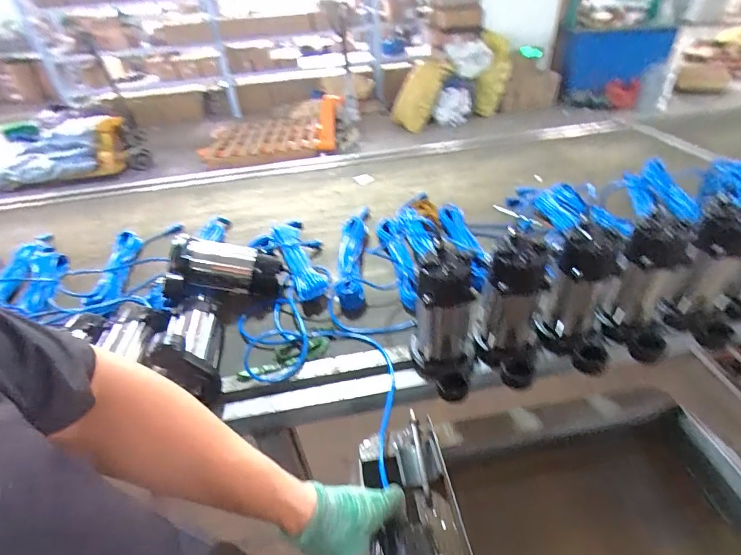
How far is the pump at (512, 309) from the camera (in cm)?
69.3
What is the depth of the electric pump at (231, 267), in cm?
92.1
